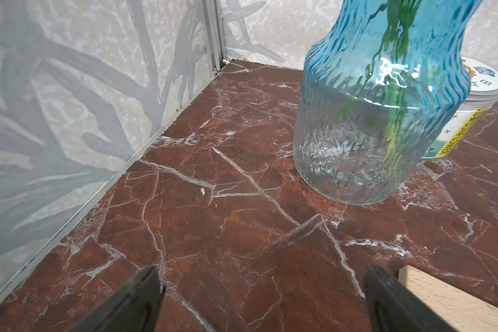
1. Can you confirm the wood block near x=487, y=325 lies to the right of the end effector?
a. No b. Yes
b. Yes
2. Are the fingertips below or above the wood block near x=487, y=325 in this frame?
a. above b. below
a. above
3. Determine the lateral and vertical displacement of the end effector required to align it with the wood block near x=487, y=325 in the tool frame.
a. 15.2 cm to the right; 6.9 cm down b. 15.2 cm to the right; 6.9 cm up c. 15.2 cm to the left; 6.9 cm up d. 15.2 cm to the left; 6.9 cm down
a. 15.2 cm to the right; 6.9 cm down
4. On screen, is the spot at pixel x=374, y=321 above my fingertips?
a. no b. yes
a. no
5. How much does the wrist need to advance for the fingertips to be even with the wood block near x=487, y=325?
1.4 cm.
